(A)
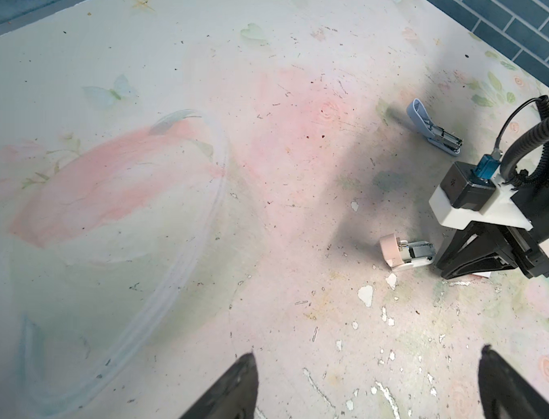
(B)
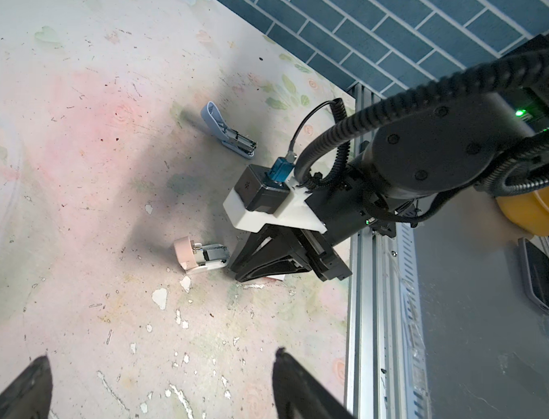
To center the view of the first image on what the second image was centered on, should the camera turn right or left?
right
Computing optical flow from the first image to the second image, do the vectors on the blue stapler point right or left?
left
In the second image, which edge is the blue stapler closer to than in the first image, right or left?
left
